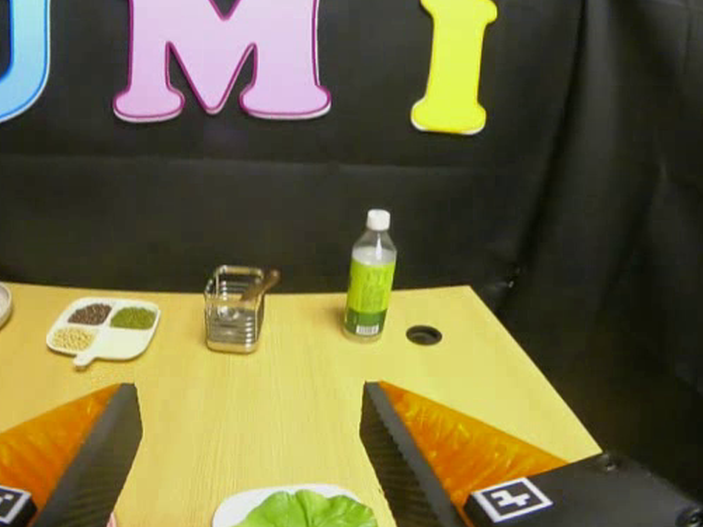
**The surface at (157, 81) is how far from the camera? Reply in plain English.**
Its depth is about 64 centimetres.

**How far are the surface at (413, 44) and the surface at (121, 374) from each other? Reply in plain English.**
I'd say 77 centimetres.

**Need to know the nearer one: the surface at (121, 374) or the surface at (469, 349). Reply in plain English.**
The surface at (121, 374) is nearer.

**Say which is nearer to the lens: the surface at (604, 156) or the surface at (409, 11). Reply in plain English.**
The closer one is the surface at (409, 11).

